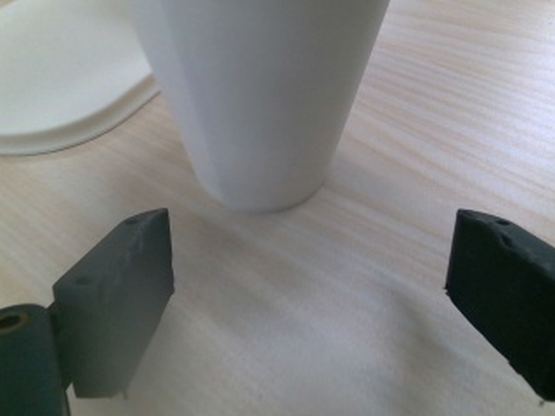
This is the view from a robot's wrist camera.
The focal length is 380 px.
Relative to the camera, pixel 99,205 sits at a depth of 5.4 inches.
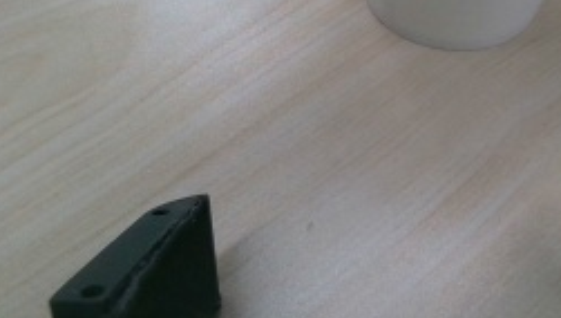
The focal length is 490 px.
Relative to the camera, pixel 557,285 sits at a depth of 4.1 inches.
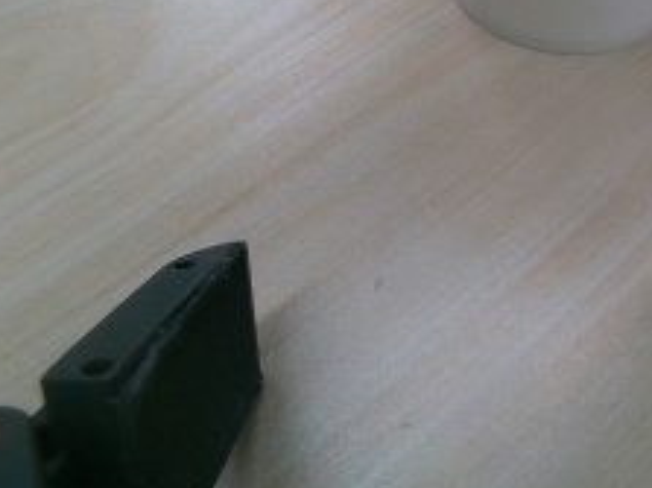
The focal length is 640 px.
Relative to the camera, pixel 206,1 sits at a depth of 6.7 inches.
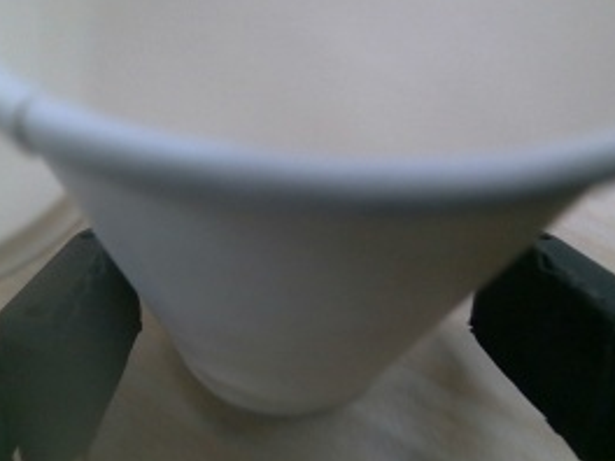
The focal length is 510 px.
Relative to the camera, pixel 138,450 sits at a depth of 3.9 inches.
